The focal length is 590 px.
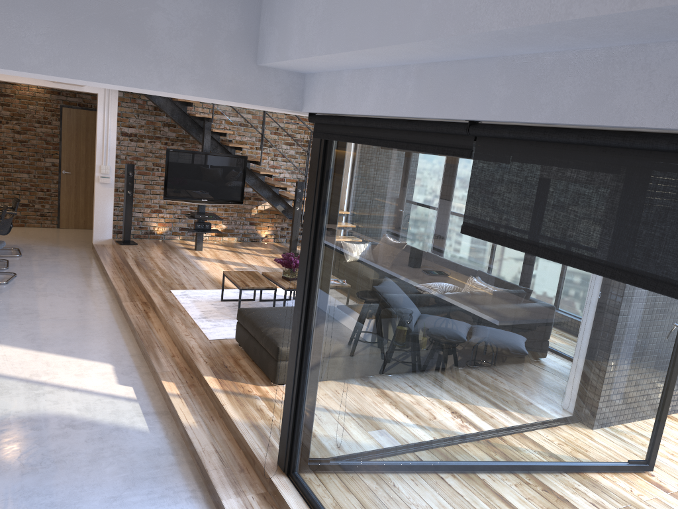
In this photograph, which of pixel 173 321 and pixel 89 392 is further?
pixel 173 321

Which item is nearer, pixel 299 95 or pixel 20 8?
pixel 20 8

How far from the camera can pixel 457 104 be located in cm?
190

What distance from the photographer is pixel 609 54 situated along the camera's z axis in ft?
4.63

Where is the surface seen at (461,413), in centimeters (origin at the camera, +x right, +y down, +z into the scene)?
(44, 54, 213)

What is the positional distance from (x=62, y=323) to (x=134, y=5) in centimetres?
429

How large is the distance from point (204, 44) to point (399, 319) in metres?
1.51

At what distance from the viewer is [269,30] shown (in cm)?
264

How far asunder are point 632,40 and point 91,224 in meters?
10.6

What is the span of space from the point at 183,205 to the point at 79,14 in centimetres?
732

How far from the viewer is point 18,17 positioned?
2309mm

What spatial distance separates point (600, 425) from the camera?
1.62 m

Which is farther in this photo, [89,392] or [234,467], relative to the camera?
[89,392]

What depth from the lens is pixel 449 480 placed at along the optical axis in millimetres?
2179

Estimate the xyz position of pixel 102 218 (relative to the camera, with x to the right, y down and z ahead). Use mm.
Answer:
(-3636, -695, 9045)

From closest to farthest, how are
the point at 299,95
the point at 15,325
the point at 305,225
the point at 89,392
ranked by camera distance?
the point at 299,95 < the point at 305,225 < the point at 89,392 < the point at 15,325

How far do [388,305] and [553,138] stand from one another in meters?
1.15

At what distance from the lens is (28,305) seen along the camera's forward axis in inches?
249

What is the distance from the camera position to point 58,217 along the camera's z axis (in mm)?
10366

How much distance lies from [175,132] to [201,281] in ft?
10.1

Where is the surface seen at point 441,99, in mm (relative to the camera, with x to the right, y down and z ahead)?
(344, -550, 1972)

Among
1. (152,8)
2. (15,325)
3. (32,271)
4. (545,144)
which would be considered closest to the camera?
(545,144)

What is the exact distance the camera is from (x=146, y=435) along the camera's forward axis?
4049 millimetres
